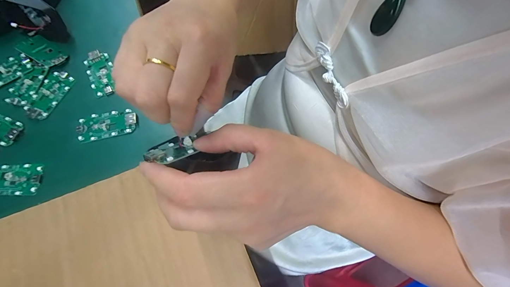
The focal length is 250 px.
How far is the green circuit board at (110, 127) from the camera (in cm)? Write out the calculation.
Edges: (76, 131), (138, 118)
Actual span ≈ 6.9 cm
Apparent span = √((138 - 76)² + (131 - 118)²) = 63 px
Depth = focal length × actual span / apparent span = 250 × 6.9 / 63 = 27.4 cm
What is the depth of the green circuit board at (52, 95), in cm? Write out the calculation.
Edges: (67, 72), (30, 118)
Actual span ≈ 6.7 cm
Apparent span = √((67 - 30)² + (118 - 72)²) = 59 px
Depth = focal length × actual span / apparent span = 250 × 6.7 / 59 = 28.4 cm
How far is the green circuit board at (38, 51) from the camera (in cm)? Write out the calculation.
Edges: (24, 40), (62, 63)
Actual span ≈ 5.5 cm
Apparent span = √((62 - 24)² + (63 - 40)²) = 44 px
Depth = focal length × actual span / apparent span = 250 × 5.5 / 44 = 31.2 cm
